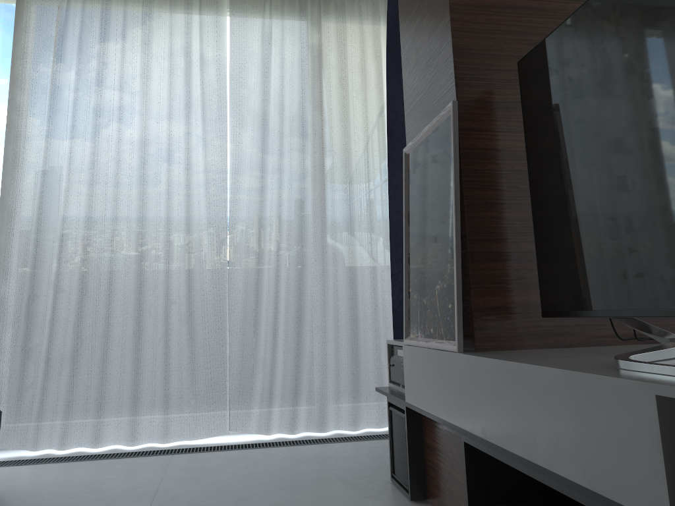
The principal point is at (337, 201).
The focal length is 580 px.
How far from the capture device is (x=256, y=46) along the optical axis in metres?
3.44

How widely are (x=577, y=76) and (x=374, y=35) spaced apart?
2.32m

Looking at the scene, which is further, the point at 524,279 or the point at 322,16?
the point at 322,16

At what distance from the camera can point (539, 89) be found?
1.52m

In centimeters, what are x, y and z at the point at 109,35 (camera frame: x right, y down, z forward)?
(-127, -92, 324)

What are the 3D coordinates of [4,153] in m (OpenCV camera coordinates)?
(-1.81, -0.26, 3.17)

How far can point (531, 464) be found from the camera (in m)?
1.14

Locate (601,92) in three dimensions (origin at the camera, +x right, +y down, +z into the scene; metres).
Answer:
(0.57, -0.24, 1.26)

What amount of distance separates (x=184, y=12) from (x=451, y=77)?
7.01 ft

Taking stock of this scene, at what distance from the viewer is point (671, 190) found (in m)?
1.06

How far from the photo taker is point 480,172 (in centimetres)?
165

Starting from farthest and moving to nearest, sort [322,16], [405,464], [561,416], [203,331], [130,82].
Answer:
[322,16] > [130,82] > [203,331] > [405,464] > [561,416]

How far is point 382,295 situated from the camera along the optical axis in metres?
3.29

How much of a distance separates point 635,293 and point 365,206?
7.33 ft

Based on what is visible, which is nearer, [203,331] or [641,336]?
[641,336]

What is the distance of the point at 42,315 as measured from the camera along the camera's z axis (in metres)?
2.94

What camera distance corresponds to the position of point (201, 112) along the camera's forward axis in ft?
10.7

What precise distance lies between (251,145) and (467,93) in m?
1.85

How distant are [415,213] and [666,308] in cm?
100

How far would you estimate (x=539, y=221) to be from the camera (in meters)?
1.51

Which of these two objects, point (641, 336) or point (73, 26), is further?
point (73, 26)

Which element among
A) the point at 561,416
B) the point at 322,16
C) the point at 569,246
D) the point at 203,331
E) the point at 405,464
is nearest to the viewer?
the point at 561,416

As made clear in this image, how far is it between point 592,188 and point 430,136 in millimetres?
676
